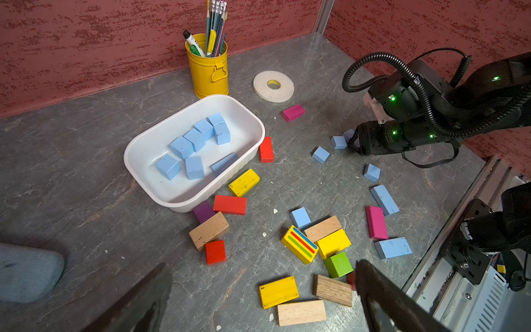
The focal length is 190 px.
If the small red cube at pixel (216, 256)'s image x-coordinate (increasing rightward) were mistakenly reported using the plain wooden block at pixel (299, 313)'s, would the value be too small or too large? too large
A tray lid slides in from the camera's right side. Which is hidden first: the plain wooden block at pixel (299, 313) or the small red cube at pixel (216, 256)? the plain wooden block
